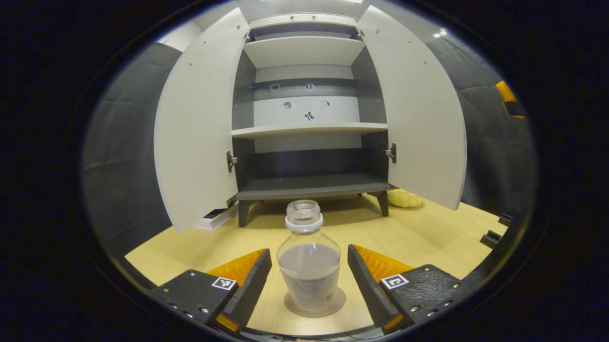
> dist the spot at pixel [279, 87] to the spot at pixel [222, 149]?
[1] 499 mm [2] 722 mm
1
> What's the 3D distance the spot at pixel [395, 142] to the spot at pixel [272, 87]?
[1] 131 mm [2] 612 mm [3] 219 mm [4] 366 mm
2
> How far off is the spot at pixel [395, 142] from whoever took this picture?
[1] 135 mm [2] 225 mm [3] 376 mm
3
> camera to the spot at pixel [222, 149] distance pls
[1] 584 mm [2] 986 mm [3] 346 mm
3
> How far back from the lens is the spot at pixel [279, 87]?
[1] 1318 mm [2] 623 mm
2
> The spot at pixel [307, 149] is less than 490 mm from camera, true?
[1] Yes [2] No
2
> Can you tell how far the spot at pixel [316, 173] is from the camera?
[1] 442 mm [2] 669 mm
2
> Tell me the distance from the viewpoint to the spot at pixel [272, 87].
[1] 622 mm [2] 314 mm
1
